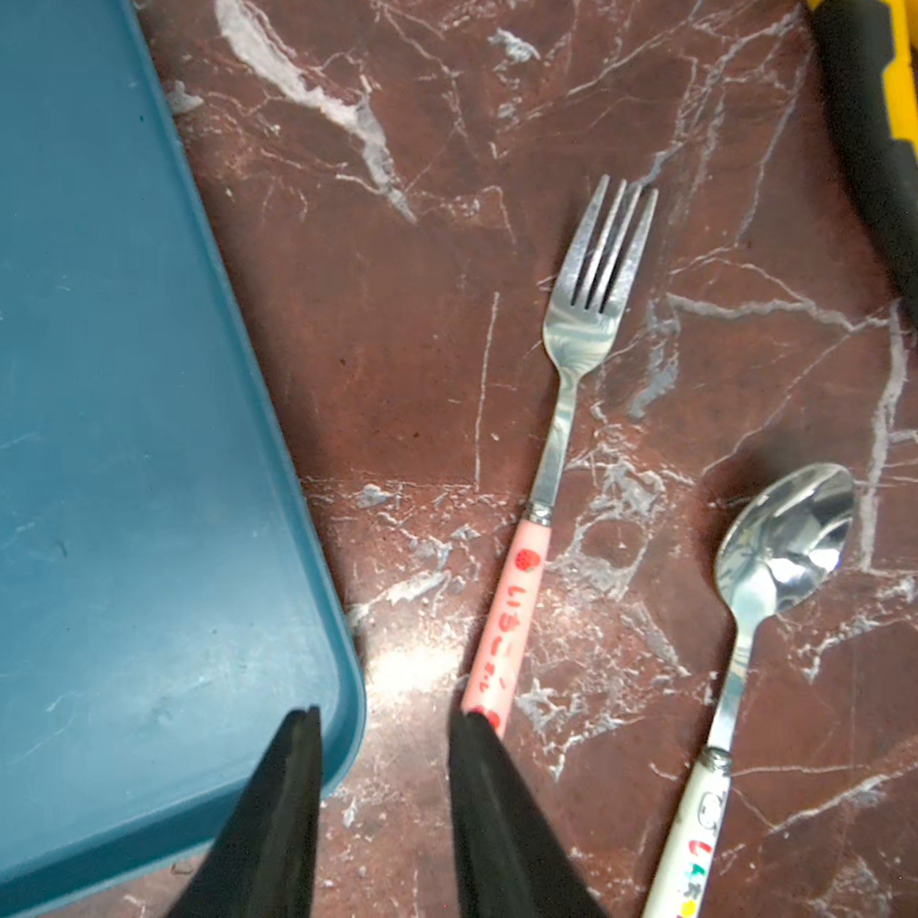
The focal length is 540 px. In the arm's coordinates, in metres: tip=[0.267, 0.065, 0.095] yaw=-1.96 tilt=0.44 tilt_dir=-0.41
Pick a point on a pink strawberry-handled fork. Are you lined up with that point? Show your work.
Pink strawberry-handled fork: pixel (596, 277)
Spot straight below the gripper: (382, 591)
Error right in the image: about 0.068 m
Error up in the image: about 0.097 m
Image right, in the arm's axes = (cos(yaw), sin(yaw)) = (cos(-1.96), sin(-1.96)) = (-0.379, -0.925)
Image up, in the arm's axes = (-sin(yaw), cos(yaw)) = (0.925, -0.379)
Move = error right * image right + error up * image up = 0.068 * (-0.379, -0.925) + 0.097 * (0.925, -0.379) = (0.064, -0.100) m
Goal = tip + move = (0.267, 0.065) + (0.064, -0.100) = (0.331, -0.035) m
Distance to move = sqrt(0.064^2 + (-0.100)^2) = 0.119 m
Lined up (within 0.02 m)? 0.119 >= 0.02, so no
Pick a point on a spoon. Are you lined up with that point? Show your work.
Spoon: pixel (782, 545)
Spot straight below the gripper: (382, 591)
Error right in the image: about 0.122 m
Error up in the image: about 0.019 m
Image right, in the arm's axes = (cos(yaw), sin(yaw)) = (cos(-1.96), sin(-1.96)) = (-0.379, -0.925)
Image up, in the arm's axes = (-sin(yaw), cos(yaw)) = (0.925, -0.379)
Move = error right * image right + error up * image up = 0.122 * (-0.379, -0.925) + 0.019 * (0.925, -0.379) = (-0.029, -0.120) m
Goal = tip + move = (0.267, 0.065) + (-0.029, -0.120) = (0.238, -0.055) m
Distance to move = sqrt((-0.029)^2 + (-0.120)^2) = 0.123 m
Lined up (within 0.02 m)? 0.123 >= 0.02, so no
